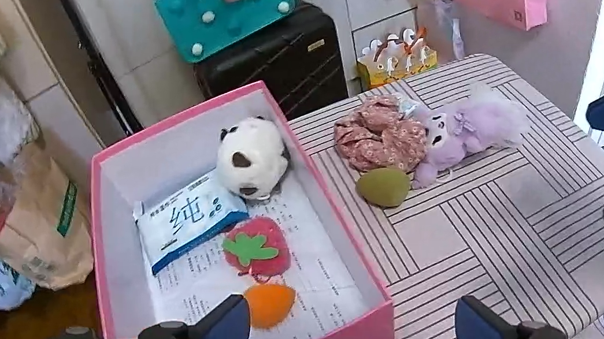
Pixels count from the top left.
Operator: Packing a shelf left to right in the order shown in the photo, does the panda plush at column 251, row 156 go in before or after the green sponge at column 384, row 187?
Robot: before
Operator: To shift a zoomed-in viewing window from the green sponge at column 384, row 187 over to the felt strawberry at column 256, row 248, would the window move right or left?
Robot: left
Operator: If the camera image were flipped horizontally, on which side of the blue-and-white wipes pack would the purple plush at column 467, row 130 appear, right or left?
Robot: left
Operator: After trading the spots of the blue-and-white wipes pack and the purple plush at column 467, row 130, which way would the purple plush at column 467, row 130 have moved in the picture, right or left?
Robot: left
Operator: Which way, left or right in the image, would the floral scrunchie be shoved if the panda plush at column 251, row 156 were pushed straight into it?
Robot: right
